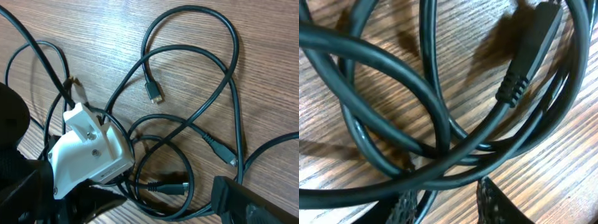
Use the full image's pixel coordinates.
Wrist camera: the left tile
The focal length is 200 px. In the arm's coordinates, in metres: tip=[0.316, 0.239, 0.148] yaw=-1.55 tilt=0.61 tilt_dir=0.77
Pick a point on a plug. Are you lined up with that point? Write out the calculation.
Plug: pixel (172, 186)
Spot straight below the gripper: (188, 142)
Offset right in the picture ≈ -0.016 m
Offset up in the picture ≈ -0.052 m
Picture right, in the arm's axes = (cos(yaw), sin(yaw)) = (cos(-1.55), sin(-1.55)) = (0.021, -1.000)
Picture up, in the arm's axes = (-sin(yaw), cos(yaw)) = (1.000, 0.021)
Move = offset right × picture right + offset up × picture up = -0.016 × (0.021, -1.000) + (-0.052) × (1.000, 0.021) = (-0.052, 0.015) m
Target = tip + move = (0.316, 0.239) + (-0.052, 0.015) = (0.264, 0.254) m
Length of the move = √((-0.052)² + 0.015²) = 0.054 m
Lined up (within 0.02 m)? 0.054 ≥ 0.02, so no
